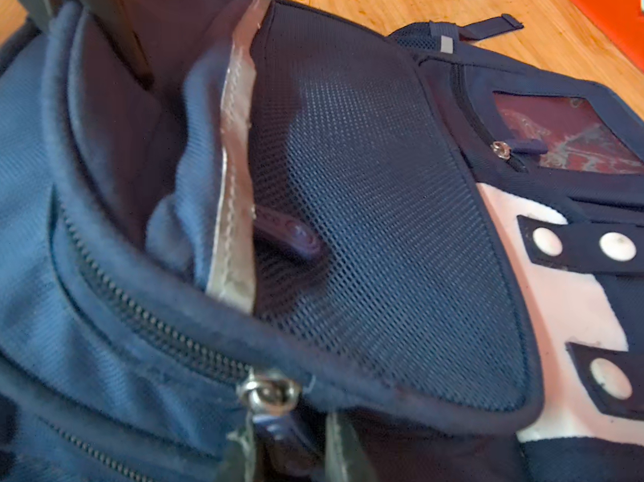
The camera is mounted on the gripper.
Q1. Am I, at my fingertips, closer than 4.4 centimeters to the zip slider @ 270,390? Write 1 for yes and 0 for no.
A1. 1

